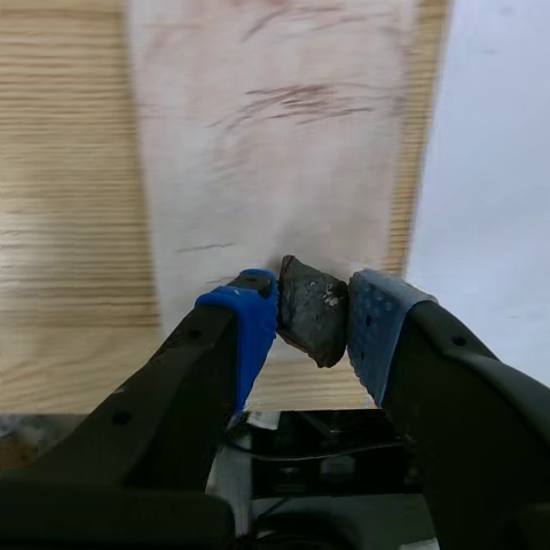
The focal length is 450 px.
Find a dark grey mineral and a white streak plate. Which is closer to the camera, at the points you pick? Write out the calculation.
Dark grey mineral: at (309, 313), depth ≈ 14.3 cm
White streak plate: at (269, 160), depth ≈ 10.8 cm
Depths: 10.8 < 14.3
Closer: white streak plate
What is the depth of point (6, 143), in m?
0.12
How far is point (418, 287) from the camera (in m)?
0.14
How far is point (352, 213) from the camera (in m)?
0.12
